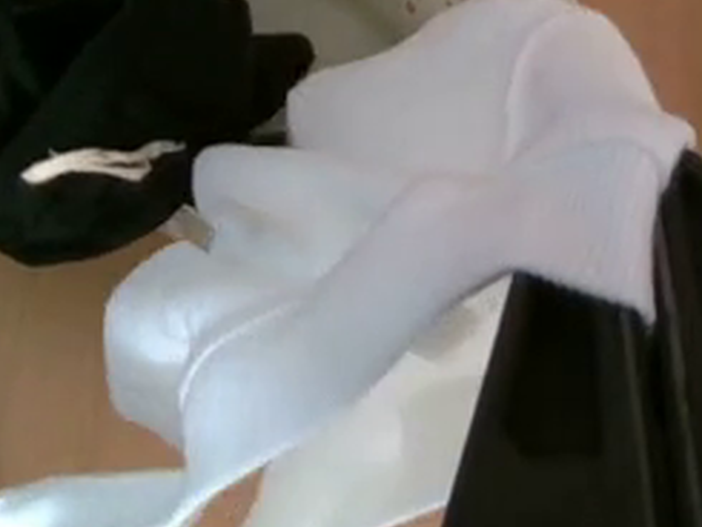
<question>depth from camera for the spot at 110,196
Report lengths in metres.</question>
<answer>0.624 m</answer>
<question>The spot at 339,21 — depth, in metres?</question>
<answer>0.947 m</answer>
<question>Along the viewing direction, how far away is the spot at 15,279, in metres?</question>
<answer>0.948 m</answer>
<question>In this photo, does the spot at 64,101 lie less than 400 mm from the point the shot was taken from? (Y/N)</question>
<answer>N</answer>
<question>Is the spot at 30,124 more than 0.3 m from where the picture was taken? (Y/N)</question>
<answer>Y</answer>
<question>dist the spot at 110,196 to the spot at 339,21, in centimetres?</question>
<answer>40.4 cm</answer>
